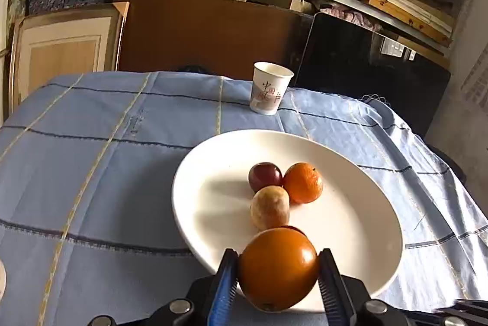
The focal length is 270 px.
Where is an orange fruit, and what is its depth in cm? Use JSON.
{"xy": [303, 184], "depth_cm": 28.6}
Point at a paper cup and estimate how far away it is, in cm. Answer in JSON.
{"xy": [270, 82], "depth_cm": 43.5}
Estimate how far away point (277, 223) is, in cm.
24.3
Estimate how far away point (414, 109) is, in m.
1.43
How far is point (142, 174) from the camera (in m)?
0.29
